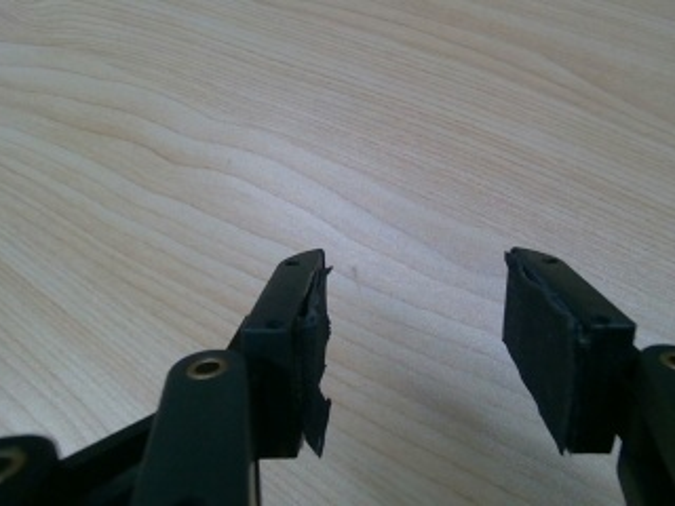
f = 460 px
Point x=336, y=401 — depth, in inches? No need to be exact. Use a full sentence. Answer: Relative to the camera, point x=336, y=401 sits at a depth of 6 in.
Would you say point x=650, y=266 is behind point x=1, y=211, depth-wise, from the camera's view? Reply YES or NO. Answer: NO.
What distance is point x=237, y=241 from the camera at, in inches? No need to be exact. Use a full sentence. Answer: The distance from the camera to point x=237, y=241 is 7 in.
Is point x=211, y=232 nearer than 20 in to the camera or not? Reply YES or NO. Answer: YES.
